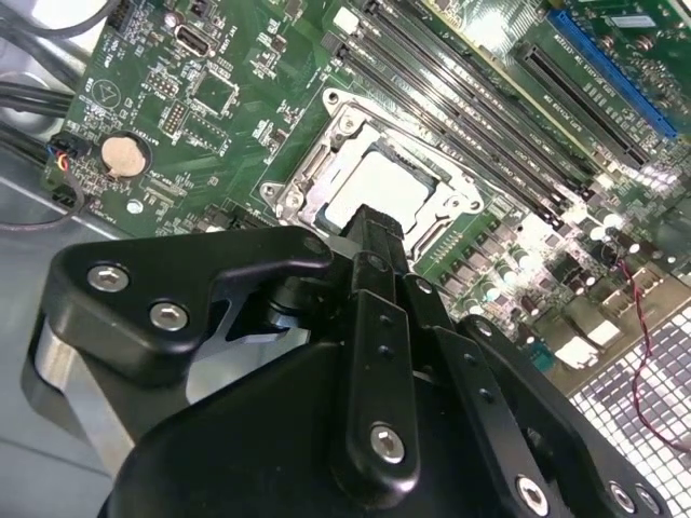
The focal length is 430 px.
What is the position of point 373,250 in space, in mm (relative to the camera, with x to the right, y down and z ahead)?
(9, -2, 137)

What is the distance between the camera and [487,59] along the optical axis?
0.635ft

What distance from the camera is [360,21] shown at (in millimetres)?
181

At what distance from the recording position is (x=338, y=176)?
21.5 centimetres

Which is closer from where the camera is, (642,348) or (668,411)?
(642,348)

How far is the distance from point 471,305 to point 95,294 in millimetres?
225

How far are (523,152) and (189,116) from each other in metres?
0.169

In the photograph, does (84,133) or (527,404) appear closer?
(527,404)

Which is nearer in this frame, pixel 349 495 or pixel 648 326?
pixel 349 495

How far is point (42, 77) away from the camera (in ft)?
0.675

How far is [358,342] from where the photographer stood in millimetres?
84

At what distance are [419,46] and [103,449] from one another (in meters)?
0.191

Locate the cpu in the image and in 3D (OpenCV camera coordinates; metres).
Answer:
(380,183), at (0.019, -0.036, 0.217)

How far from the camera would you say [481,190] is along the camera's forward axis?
230 millimetres

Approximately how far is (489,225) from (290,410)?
0.646 ft

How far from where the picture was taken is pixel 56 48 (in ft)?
0.655

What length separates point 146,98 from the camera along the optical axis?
19.8 centimetres

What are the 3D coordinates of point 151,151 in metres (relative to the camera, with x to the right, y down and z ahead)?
(-0.095, -0.052, 0.210)
